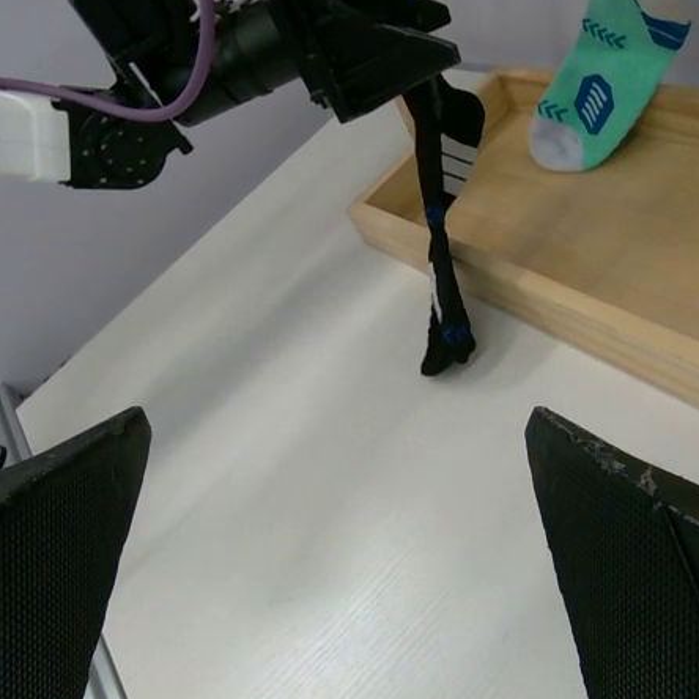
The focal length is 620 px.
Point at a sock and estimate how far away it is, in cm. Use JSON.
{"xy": [636, 25], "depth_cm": 48.0}
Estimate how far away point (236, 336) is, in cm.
65.8
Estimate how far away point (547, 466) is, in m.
0.135
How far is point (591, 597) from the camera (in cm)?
11.2
